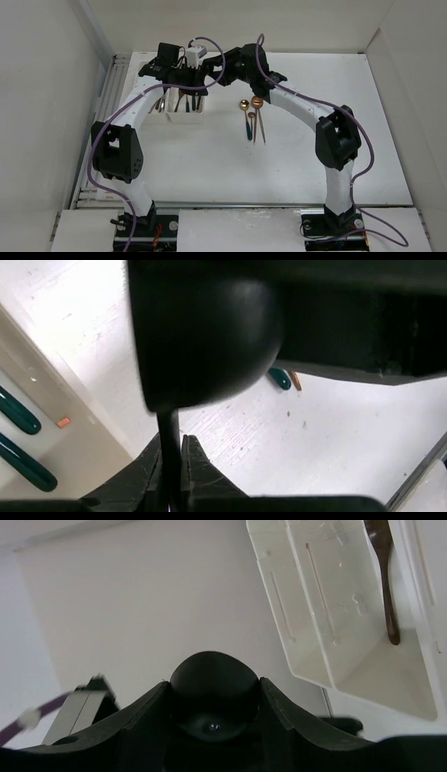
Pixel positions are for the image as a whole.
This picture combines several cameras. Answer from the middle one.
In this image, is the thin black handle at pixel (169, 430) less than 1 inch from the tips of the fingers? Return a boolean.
False
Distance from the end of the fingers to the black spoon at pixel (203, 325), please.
Approximately 92 millimetres
